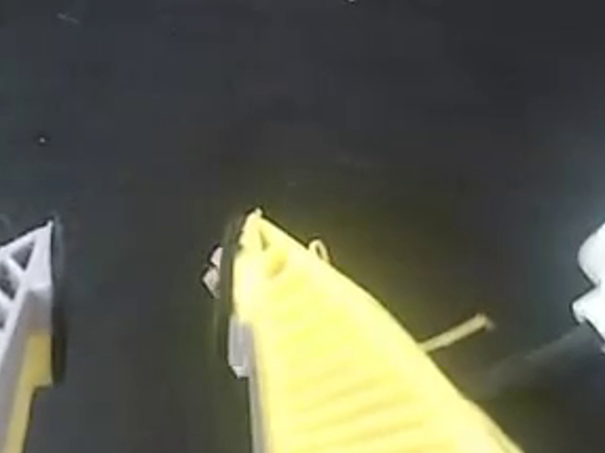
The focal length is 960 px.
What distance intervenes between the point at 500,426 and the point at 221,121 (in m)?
0.08

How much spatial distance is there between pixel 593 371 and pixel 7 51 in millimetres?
133

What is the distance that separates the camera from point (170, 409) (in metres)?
0.18

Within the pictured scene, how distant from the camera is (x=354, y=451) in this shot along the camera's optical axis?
0.09 metres

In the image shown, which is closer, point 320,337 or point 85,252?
point 320,337

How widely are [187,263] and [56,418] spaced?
0.123 feet

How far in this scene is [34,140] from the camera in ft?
0.65

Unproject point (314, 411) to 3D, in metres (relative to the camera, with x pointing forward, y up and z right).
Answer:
(0.095, -0.017, 0.001)

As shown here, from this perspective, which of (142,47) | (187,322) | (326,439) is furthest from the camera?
(142,47)

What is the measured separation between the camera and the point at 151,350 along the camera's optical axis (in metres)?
0.18

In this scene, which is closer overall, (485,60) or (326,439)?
(326,439)

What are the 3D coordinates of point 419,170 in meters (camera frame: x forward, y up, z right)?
(0.194, 0.011, 0.023)

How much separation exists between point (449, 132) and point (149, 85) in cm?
6.3

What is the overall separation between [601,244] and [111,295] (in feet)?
0.29

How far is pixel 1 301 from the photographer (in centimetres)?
11.0

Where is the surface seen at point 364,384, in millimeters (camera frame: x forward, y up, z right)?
(99, -15, 6)

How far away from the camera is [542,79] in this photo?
20.0 cm

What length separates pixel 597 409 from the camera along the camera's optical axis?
17.8 centimetres

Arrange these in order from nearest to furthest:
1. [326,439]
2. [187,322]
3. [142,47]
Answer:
1. [326,439]
2. [187,322]
3. [142,47]

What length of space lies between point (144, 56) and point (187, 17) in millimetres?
13

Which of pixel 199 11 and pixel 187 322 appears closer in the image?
pixel 187 322

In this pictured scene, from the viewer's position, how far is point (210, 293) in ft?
0.61

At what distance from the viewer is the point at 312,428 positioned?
93mm
